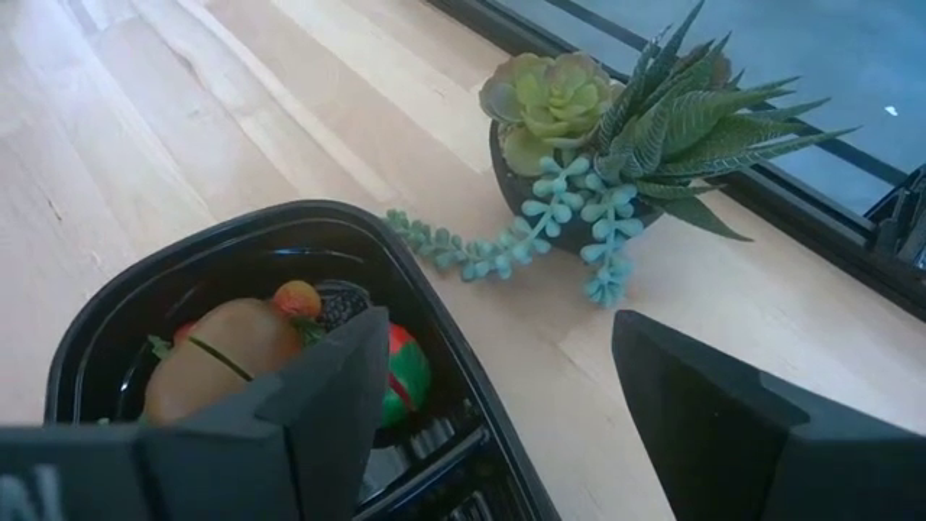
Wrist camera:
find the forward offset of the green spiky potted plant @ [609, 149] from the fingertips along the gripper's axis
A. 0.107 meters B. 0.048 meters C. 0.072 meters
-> A
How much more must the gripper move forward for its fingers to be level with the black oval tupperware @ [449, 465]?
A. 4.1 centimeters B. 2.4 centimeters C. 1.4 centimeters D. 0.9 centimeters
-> A
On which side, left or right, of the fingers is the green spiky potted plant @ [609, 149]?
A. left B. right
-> B
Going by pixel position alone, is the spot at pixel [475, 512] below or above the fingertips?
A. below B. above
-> A
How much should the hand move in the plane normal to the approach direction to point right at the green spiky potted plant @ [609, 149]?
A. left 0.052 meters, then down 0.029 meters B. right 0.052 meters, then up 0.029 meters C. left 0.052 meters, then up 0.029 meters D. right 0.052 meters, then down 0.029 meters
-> B
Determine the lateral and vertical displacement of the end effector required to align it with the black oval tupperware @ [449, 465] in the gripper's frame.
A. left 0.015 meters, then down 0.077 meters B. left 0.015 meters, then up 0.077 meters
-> A
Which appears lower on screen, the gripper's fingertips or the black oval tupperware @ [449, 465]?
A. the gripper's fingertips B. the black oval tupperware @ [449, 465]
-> B
